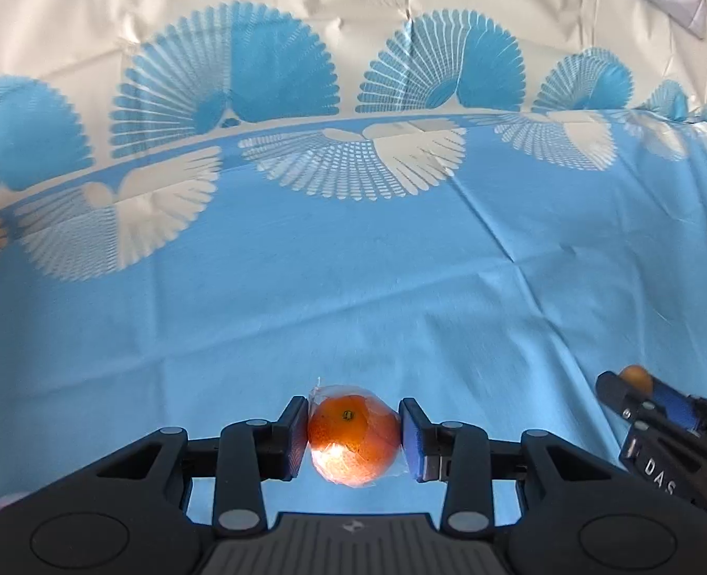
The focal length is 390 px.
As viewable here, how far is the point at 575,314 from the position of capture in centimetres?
30.8

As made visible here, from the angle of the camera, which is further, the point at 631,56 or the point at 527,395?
the point at 631,56

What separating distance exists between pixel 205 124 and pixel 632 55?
73.7cm

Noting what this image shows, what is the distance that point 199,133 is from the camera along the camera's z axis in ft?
1.32

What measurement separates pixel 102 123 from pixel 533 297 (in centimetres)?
48.0

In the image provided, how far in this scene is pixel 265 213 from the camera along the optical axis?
1.211 ft

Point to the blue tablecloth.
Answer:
[315,287]

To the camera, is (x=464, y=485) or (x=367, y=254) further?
(x=367, y=254)

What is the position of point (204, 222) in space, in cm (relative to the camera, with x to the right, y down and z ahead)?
(-14.6, -6.6, 36.1)

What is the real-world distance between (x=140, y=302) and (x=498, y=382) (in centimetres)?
30.3

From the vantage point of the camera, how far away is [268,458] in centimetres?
9.5

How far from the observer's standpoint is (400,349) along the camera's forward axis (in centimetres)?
28.7

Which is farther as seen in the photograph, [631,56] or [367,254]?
[631,56]

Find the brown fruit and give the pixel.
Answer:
(636, 379)

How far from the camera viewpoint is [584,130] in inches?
19.51

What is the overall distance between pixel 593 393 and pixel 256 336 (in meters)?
0.27

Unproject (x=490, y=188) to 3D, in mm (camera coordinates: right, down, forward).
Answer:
(150, -110, 402)

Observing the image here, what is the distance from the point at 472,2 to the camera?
0.39 metres

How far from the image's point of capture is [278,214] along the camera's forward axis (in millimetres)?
368
